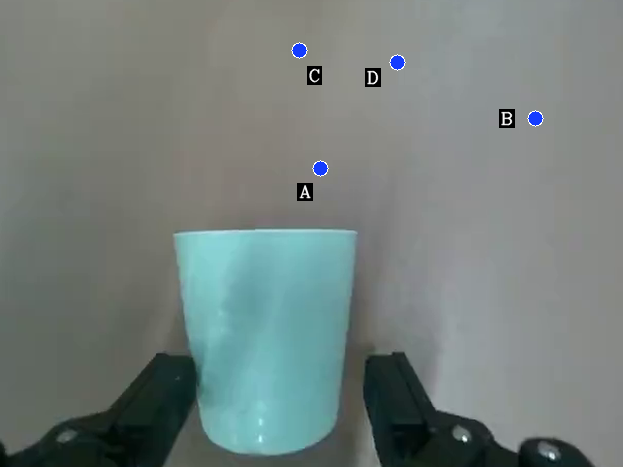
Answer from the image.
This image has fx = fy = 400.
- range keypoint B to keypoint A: 4.6 inches
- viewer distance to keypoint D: 8.8 inches
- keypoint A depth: 8.5 inches
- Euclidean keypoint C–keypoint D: 2.2 inches
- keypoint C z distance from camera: 9.0 inches
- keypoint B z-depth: 8.4 inches
